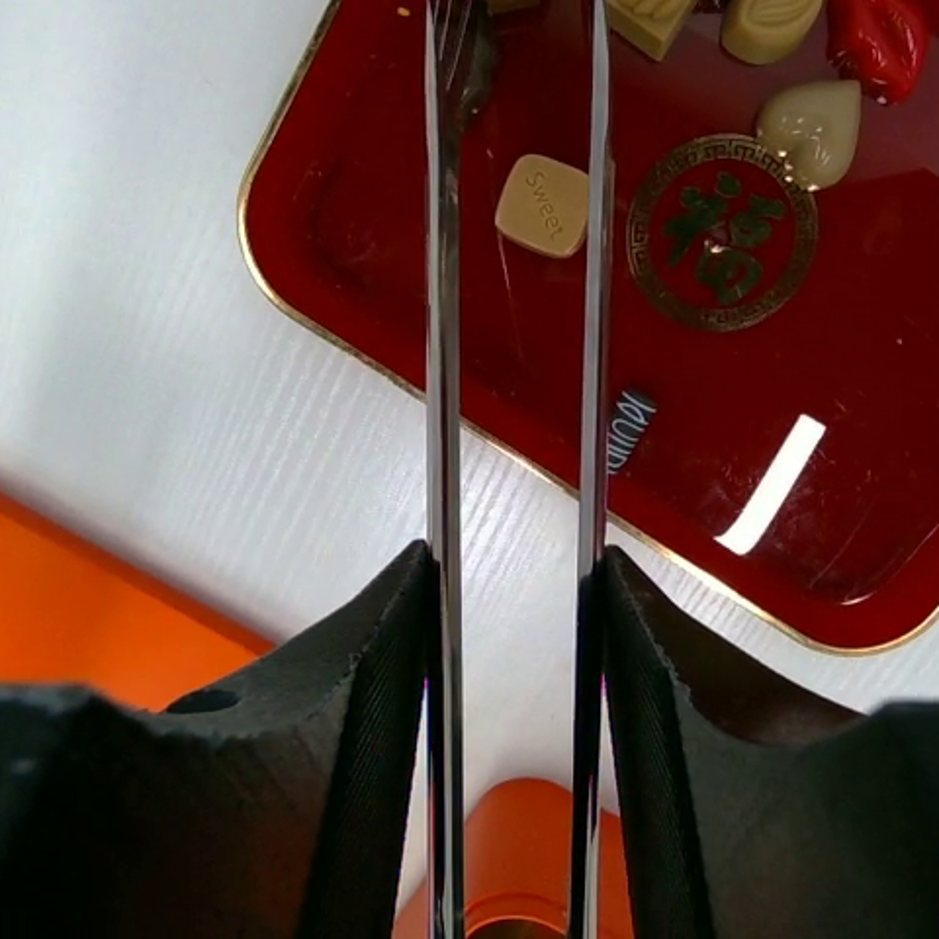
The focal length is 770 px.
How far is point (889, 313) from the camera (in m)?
0.23
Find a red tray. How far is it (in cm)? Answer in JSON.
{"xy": [918, 529], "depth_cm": 24.2}
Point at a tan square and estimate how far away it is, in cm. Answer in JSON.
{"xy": [542, 204], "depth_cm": 21.2}
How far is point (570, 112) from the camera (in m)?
0.21
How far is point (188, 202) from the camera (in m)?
0.23
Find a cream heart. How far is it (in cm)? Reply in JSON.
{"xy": [816, 128], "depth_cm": 20.5}
